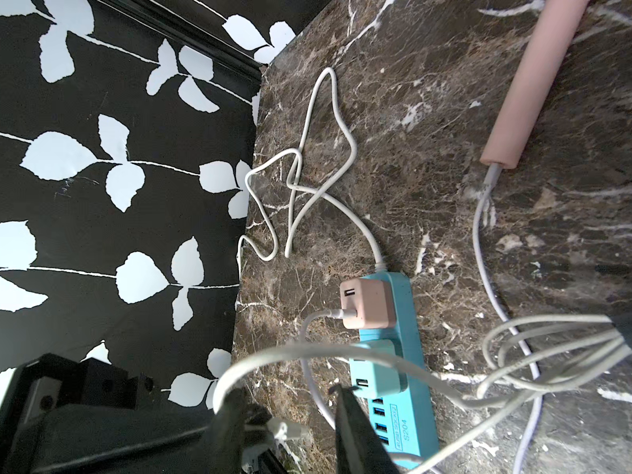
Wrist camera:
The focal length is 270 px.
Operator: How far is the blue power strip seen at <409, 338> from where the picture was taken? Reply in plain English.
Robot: About 24.9 centimetres.
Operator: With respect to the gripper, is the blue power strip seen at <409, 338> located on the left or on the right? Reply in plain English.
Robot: Should be right.
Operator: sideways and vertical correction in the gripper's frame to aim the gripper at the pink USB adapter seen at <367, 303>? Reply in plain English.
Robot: It's 6.7 centimetres right and 5.8 centimetres down in the gripper's frame.
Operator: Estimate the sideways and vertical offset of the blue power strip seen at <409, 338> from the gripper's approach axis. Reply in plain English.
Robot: Aligning the claw with the blue power strip seen at <409, 338> in the tool frame takes 11.2 centimetres right and 9.8 centimetres down.
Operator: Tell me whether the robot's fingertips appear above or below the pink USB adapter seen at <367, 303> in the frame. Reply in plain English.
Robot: In the frame, the robot's fingertips are below the pink USB adapter seen at <367, 303>.
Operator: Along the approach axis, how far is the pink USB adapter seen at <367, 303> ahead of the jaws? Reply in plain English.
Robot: 12.2 centimetres or so.
